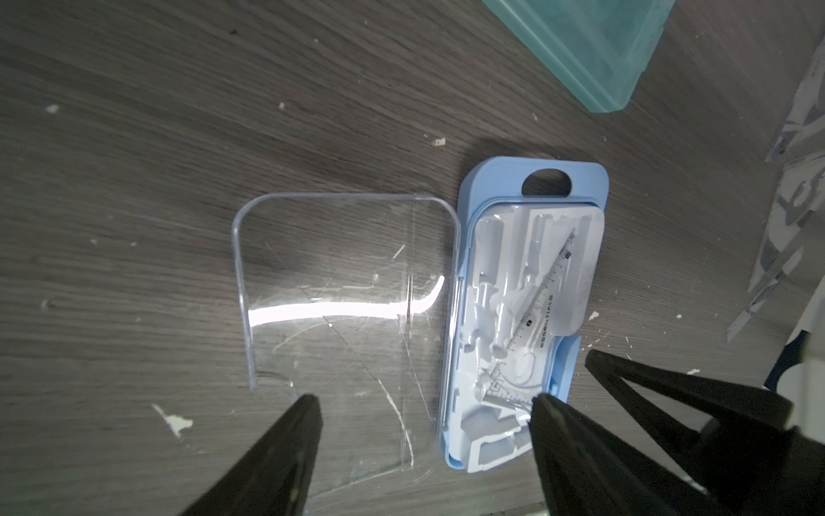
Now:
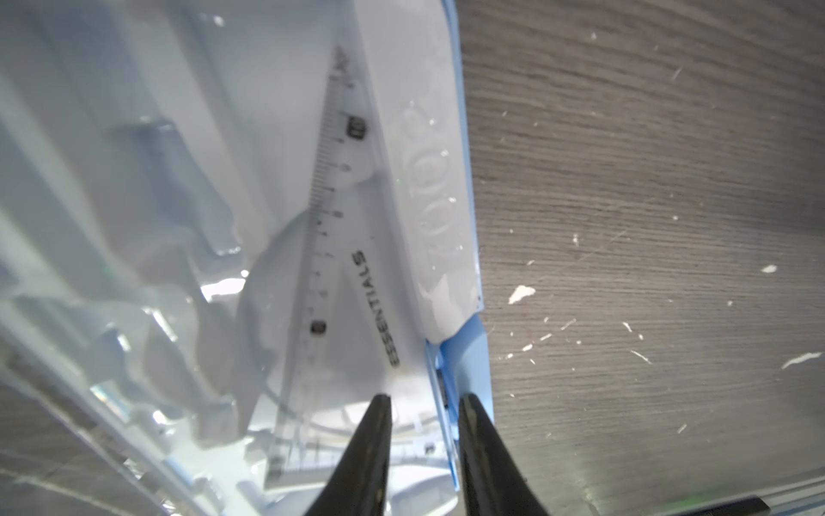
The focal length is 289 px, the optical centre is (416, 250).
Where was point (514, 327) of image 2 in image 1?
[588, 332]
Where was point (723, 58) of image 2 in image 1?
[664, 230]
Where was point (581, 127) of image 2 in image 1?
[623, 248]
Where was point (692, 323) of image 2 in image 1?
[650, 344]
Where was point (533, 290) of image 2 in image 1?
[596, 316]
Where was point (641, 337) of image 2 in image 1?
[630, 348]
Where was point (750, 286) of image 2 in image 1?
[671, 326]
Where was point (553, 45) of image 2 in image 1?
[619, 221]
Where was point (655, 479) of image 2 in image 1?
hidden
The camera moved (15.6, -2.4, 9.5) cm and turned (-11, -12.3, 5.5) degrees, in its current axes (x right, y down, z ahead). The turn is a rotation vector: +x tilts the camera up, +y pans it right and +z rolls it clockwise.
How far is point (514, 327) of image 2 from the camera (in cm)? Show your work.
In image 1: (588, 332)
Lens distortion: small
Corrected for the turn = (588, 332) rotated by (11, 12.3, -5.5) degrees = (684, 261)
Disparity in x = 684 − 514 = 170 px
Pixels from centre = 684 − 416 = 268 px
Depth = (focal length × move right − pixels from centre × move ahead) / disparity = (289 × 15.6 − 268 × 9.5) / 170 = (4508.4 − 2546) / 170 = 1962.4 / 170 = 11.5 cm
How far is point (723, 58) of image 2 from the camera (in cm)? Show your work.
In image 1: (664, 230)
Lens distortion: small, but non-square pixels can throw off triangulation
Depth by eye ≈ 9.1 cm
